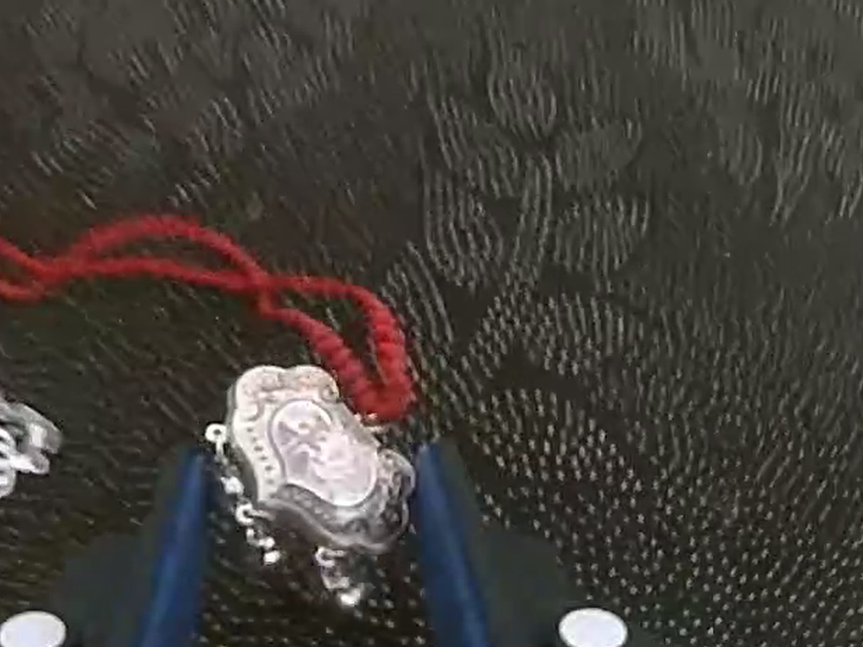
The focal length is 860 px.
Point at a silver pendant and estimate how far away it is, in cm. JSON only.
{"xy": [313, 485], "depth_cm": 11.3}
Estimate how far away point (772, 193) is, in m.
0.189
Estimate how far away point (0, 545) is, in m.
0.145
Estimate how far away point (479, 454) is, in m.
0.155
